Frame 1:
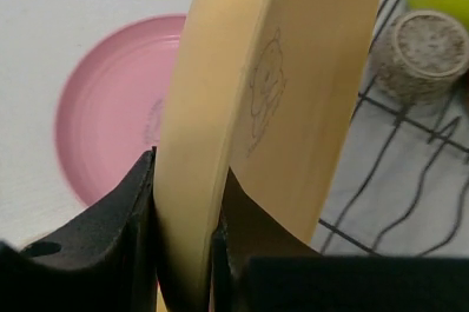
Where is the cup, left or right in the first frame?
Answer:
Right
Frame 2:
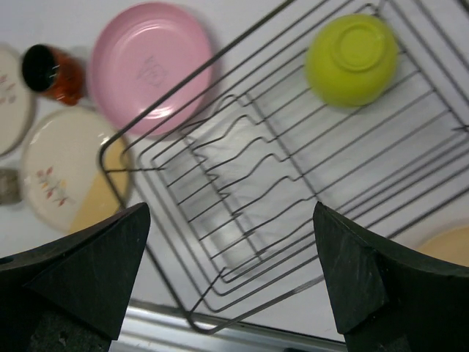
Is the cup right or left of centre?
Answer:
Left
